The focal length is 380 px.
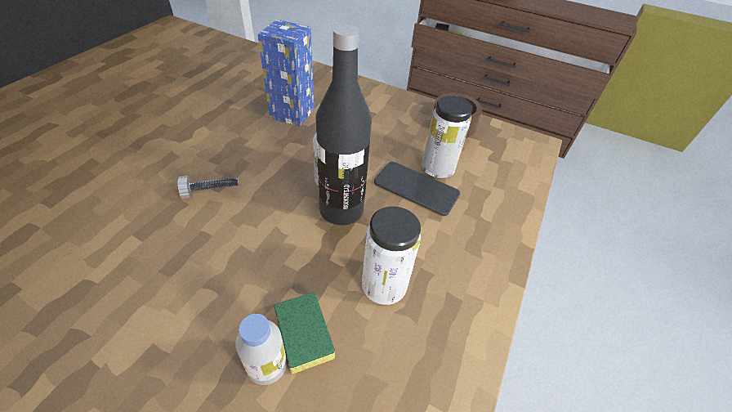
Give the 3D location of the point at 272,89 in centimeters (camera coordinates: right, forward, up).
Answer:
(-18.4, 75.7, 22.9)

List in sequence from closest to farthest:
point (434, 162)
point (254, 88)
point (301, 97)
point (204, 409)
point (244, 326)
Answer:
point (244, 326), point (204, 409), point (434, 162), point (301, 97), point (254, 88)

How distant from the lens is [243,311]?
1.707 ft

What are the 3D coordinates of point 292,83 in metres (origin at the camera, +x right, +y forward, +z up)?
(-0.139, 0.732, 0.232)

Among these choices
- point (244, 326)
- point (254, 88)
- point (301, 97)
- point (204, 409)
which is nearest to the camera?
point (244, 326)

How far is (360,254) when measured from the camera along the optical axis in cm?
59.5

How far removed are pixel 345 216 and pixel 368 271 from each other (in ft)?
0.46

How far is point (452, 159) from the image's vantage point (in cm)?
68.5

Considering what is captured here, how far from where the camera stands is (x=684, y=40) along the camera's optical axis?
5.535ft

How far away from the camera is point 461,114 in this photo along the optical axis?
2.030 feet

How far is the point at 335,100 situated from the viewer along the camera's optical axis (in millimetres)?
479

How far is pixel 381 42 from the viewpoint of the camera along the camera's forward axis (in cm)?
261.2

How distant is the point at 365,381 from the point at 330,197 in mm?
262

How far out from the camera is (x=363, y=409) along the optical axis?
17.65 inches

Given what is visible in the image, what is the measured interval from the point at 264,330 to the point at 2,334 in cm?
35.9

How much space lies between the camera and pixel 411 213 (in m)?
0.47

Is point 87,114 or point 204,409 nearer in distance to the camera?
point 204,409

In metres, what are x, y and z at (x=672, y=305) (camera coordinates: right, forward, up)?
(1.088, 1.365, -0.352)

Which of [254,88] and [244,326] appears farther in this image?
[254,88]

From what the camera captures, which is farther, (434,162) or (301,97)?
(301,97)

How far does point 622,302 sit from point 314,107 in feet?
4.16

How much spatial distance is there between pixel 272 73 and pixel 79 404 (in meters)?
0.58

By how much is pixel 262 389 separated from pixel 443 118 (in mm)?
471
